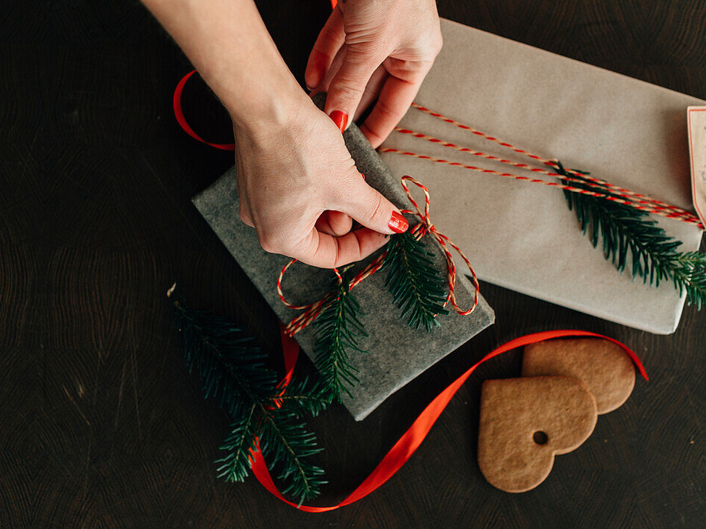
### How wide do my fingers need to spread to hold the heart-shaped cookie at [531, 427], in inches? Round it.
roughly 4 in

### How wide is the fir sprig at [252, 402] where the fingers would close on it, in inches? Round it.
roughly 3 in

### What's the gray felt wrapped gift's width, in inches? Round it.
roughly 5 in

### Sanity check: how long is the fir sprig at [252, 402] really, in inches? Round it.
roughly 7 in

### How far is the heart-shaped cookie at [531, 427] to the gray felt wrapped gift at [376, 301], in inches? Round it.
roughly 6 in

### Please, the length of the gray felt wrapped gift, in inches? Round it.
roughly 7 in

